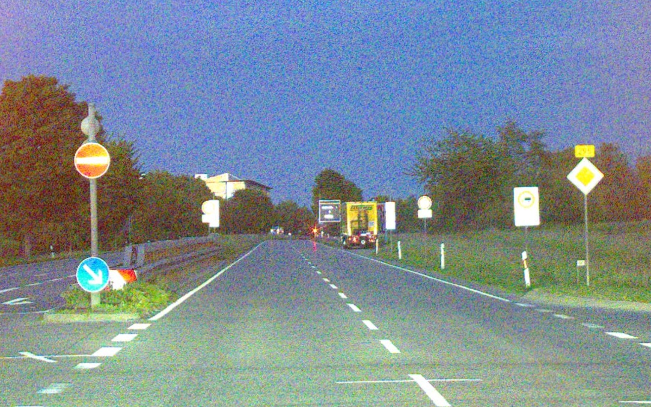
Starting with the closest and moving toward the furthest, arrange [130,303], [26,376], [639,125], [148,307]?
1. [26,376]
2. [148,307]
3. [130,303]
4. [639,125]

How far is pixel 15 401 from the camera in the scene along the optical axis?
719 inches

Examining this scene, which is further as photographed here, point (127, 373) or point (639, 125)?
point (639, 125)

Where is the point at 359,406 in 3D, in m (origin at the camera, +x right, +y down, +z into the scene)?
(0.29, 1.76, 17.92)

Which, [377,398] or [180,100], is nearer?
[377,398]

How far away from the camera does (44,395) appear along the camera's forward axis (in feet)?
62.5

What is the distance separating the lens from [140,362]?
23642mm

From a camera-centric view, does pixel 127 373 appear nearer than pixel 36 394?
No

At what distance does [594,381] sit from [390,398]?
305 centimetres

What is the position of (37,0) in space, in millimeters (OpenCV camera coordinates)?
(-4875, -3416, 34883)

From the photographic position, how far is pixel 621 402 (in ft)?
61.0

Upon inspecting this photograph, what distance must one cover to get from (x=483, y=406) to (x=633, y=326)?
49.6ft

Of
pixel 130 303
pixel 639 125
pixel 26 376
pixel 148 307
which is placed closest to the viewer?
pixel 26 376

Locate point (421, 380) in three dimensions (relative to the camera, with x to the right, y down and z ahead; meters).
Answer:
(0.97, 1.78, 20.86)

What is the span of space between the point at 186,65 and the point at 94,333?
6.90 meters

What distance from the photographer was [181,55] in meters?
35.2

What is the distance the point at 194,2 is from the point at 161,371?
1352cm

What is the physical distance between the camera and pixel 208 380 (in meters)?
20.9

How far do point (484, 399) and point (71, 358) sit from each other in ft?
24.1

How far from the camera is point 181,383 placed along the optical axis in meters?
20.6

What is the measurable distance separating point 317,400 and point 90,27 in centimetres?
1741

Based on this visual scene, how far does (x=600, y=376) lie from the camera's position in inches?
860

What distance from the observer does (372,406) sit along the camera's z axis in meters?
17.9
